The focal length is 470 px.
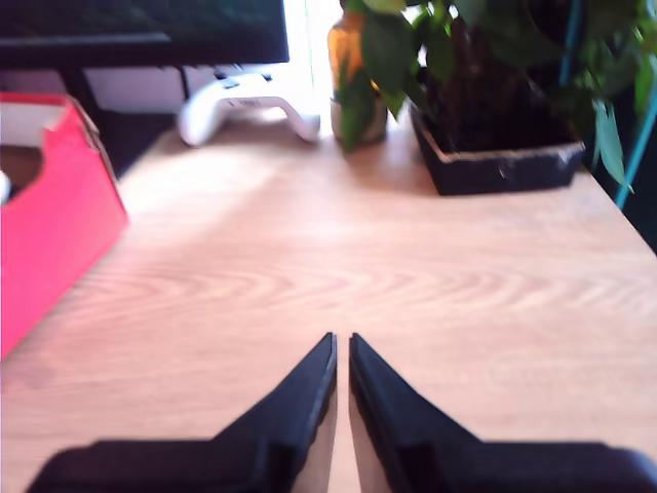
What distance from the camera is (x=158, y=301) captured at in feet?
1.09

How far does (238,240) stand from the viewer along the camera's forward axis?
38.1 centimetres

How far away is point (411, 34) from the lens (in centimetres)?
36.5

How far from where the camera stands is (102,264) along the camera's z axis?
0.37m

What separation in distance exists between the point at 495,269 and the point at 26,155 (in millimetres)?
371

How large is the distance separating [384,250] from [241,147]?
9.23 inches

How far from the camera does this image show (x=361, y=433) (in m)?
0.10

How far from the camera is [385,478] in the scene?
81mm

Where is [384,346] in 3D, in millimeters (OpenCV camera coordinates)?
(31, 62, 289)

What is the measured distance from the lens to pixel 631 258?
0.34 m

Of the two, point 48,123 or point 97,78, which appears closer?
point 48,123

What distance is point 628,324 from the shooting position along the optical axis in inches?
11.52

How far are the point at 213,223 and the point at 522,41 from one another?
287 mm

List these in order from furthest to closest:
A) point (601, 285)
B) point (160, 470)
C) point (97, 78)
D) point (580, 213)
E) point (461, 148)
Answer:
point (97, 78) → point (461, 148) → point (580, 213) → point (601, 285) → point (160, 470)

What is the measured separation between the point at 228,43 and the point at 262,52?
0.03 m

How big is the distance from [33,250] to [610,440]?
0.35m

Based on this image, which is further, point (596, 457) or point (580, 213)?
point (580, 213)

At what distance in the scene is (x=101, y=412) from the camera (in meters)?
0.27

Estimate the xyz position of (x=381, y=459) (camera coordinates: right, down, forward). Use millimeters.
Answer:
(8, 38, 83)

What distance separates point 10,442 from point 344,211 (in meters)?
0.28

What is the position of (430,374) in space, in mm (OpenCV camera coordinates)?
(56, 74, 272)

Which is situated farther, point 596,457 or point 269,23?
point 269,23

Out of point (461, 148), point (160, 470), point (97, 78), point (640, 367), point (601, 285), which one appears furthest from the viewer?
point (97, 78)
